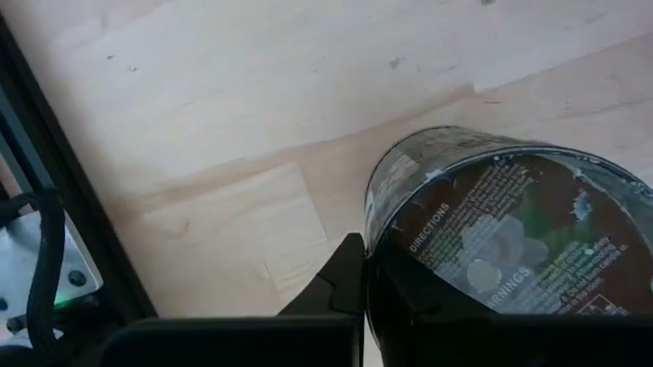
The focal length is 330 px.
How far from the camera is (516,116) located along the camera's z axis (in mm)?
146

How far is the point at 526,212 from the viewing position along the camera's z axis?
103 millimetres

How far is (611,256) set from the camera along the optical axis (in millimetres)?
102

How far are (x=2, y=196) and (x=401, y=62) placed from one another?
0.221 meters

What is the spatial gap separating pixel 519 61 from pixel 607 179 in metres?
0.068

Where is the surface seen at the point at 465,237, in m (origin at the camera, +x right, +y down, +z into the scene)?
(0.044, 0.016, 0.107)

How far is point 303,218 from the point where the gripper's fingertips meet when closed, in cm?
6.9

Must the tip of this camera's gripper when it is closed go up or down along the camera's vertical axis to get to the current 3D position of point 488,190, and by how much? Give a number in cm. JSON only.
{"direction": "up", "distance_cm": 1.8}

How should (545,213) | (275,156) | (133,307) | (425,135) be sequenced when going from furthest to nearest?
(133,307), (275,156), (425,135), (545,213)

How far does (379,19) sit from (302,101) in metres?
0.049

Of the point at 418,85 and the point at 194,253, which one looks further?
the point at 194,253

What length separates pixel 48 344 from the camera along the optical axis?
145 mm

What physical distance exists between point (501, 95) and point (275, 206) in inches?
4.71

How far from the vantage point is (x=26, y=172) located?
0.167 meters

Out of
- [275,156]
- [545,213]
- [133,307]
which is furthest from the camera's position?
[133,307]

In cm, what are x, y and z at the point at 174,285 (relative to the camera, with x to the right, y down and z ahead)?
(-9.3, 6.0, 19.8)

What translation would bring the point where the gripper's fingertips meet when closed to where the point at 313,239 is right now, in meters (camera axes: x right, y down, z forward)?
(-0.018, 0.009, 0.067)

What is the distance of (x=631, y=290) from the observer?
102mm

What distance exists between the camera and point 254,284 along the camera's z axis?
0.190m

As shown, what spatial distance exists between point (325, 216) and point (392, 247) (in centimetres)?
8.3

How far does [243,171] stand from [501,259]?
124 mm

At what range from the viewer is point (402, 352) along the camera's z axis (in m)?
0.066

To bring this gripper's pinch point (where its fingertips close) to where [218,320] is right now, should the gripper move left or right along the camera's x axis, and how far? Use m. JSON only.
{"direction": "left", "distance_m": 0.022}

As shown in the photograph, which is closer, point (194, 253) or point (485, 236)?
point (485, 236)

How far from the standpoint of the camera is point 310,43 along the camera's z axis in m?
0.151

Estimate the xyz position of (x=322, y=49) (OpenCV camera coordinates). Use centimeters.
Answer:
(-0.3, -6.3, 15.0)

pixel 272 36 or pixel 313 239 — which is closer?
pixel 272 36
